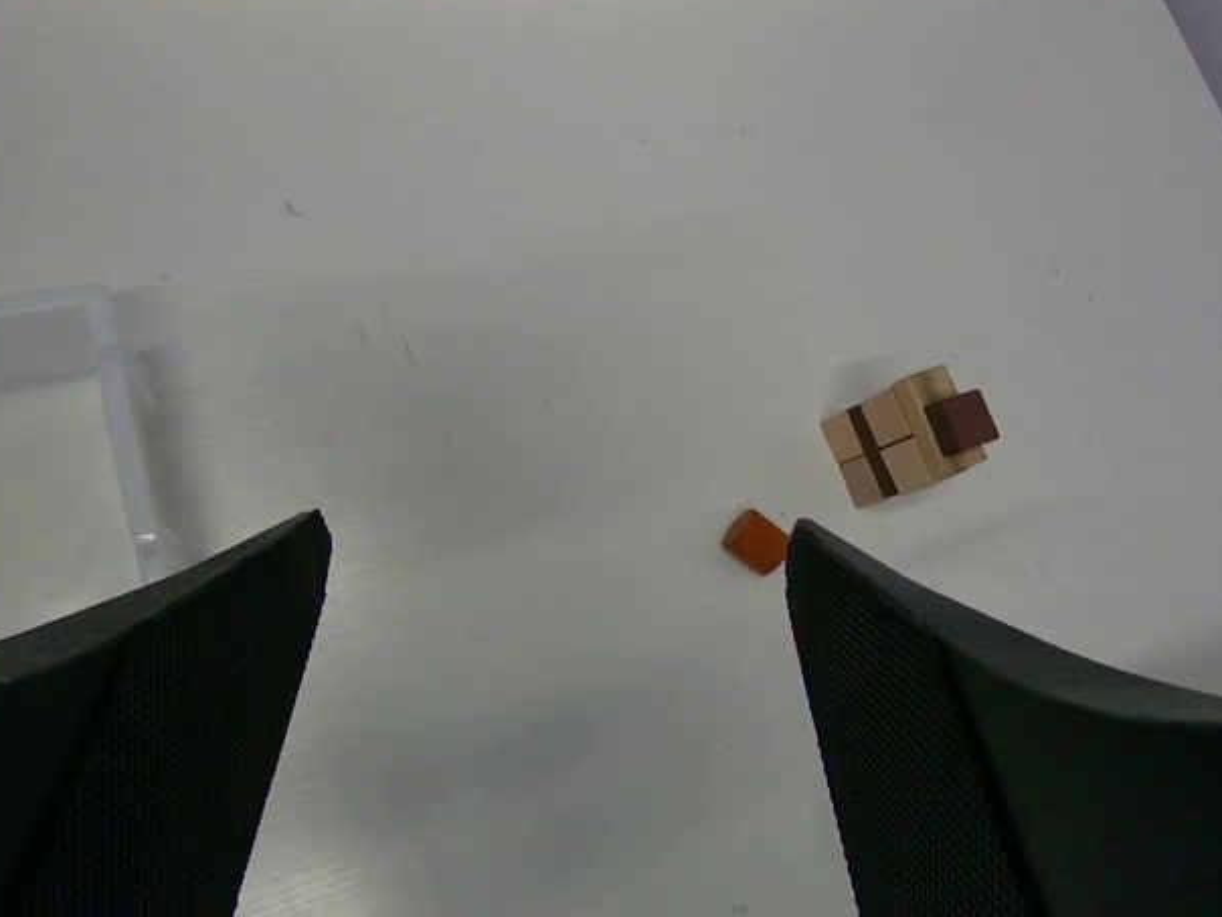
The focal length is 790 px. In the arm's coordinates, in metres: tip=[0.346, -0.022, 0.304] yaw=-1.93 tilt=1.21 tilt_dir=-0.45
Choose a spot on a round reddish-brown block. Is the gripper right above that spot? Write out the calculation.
Round reddish-brown block: at (755, 541)
Where the gripper would land: (432, 636)
Error right in the picture: about 0.181 m
Error up in the picture: about 0.059 m
Picture right, in the arm's axes = (cos(yaw), sin(yaw)) = (cos(-1.93), sin(-1.93)) = (-0.352, -0.936)
Picture up, in the arm's axes = (-sin(yaw), cos(yaw)) = (0.936, -0.352)
Move = error right * picture right + error up * picture up = 0.181 * (-0.352, -0.936) + 0.059 * (0.936, -0.352) = (-0.008, -0.190) m
Goal = tip + move = (0.346, -0.022) + (-0.008, -0.190) = (0.338, -0.212) m
Length of the move = sqrt((-0.008)^2 + (-0.190)^2) = 0.190 m
Lined up (within 0.02 m)? 0.190 >= 0.02, so no
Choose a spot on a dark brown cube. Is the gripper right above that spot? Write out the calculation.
Dark brown cube: at (962, 422)
Where the gripper would land: (432, 636)
Error right in the picture: about 0.265 m
Error up in the picture: about 0.116 m
Picture right, in the arm's axes = (cos(yaw), sin(yaw)) = (cos(-1.93), sin(-1.93)) = (-0.352, -0.936)
Picture up, in the arm's axes = (-sin(yaw), cos(yaw)) = (0.936, -0.352)
Move = error right * picture right + error up * picture up = 0.265 * (-0.352, -0.936) + 0.116 * (0.936, -0.352) = (0.015, -0.289) m
Goal = tip + move = (0.346, -0.022) + (0.015, -0.289) = (0.361, -0.311) m
Length of the move = sqrt(0.015^2 + (-0.289)^2) = 0.289 m
Lined up (within 0.02 m)? 0.289 >= 0.02, so no
